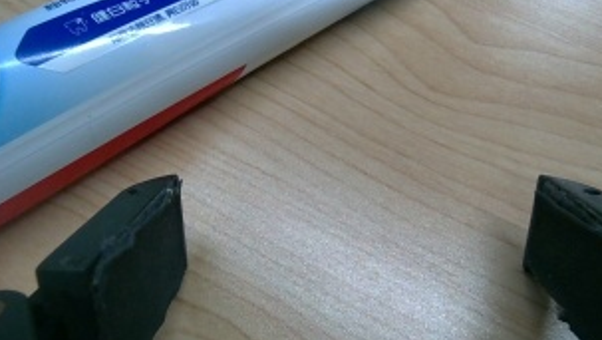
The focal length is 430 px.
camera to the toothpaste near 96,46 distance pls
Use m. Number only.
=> 0.100
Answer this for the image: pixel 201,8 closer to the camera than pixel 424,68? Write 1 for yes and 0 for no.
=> 1
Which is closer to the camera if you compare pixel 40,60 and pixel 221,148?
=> pixel 40,60
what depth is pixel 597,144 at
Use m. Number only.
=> 0.116
